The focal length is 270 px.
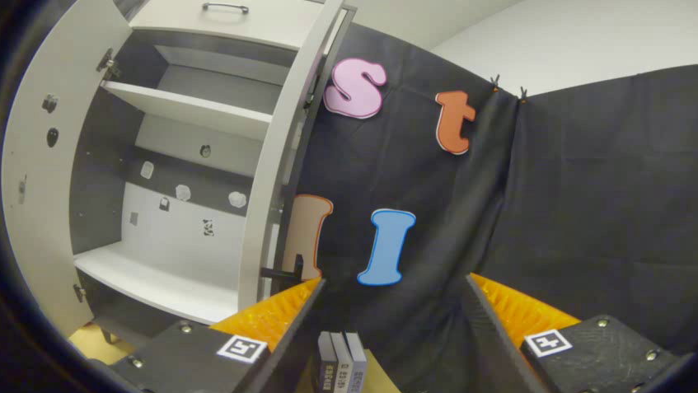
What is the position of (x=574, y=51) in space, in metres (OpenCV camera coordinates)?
(0.848, -0.619, 0.573)

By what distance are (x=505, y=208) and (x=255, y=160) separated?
2.582ft

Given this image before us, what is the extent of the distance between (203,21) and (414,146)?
2.247 feet

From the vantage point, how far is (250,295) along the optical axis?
191mm

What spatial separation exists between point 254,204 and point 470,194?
0.770m

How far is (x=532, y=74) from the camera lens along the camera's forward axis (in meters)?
0.774

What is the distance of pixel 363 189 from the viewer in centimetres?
77.0

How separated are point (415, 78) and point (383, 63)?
0.393 ft

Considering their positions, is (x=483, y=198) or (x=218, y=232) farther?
(x=483, y=198)

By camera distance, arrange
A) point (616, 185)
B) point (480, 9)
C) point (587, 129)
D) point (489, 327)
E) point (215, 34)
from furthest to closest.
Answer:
point (480, 9)
point (587, 129)
point (616, 185)
point (215, 34)
point (489, 327)

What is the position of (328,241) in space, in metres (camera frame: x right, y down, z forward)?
(-0.064, 0.155, 0.780)

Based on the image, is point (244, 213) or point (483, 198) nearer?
point (244, 213)

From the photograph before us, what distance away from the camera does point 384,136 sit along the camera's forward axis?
759mm

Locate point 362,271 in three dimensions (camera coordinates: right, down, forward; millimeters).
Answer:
(37, 278, 825)

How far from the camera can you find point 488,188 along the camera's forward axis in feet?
2.576

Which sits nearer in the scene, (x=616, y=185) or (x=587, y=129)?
(x=616, y=185)

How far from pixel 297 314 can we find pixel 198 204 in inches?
25.86

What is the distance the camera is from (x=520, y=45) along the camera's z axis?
838 millimetres

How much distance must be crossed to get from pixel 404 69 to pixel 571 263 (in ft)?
2.761

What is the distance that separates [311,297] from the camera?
0.137 metres

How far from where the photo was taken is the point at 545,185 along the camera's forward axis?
630mm

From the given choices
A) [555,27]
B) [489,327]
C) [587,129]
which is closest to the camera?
[489,327]

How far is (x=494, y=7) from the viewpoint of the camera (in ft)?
3.116
